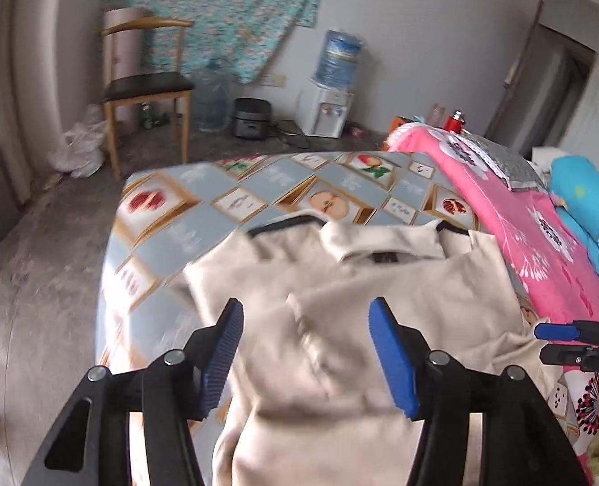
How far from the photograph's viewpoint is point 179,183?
0.410m

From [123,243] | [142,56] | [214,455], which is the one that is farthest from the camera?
[142,56]

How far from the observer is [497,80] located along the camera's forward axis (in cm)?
189.7

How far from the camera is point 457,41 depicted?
1557mm

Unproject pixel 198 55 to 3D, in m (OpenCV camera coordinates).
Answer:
(-0.628, -1.152, 1.325)

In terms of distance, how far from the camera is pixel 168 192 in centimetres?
38.9

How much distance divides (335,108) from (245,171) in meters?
1.488

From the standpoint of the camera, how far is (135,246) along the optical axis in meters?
0.311

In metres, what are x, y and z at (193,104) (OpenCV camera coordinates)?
(-0.634, -0.819, 1.397)

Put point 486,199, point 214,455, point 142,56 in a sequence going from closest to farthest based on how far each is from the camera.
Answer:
point 214,455
point 486,199
point 142,56

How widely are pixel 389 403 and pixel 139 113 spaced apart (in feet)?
5.901

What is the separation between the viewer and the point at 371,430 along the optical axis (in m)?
0.194

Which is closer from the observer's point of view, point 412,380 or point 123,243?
point 412,380

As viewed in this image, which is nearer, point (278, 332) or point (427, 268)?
point (278, 332)

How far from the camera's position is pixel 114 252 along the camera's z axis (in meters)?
0.305

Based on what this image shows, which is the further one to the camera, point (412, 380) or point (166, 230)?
point (166, 230)

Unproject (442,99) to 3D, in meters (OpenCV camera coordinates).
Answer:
(1.293, -1.295, 1.997)

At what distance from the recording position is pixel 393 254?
1.255 feet

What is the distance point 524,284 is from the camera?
16.73 inches

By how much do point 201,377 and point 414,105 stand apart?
249.8 centimetres

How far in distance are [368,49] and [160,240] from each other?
1.981 metres

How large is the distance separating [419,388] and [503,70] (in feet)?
10.638

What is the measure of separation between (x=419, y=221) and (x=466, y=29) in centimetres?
234.5
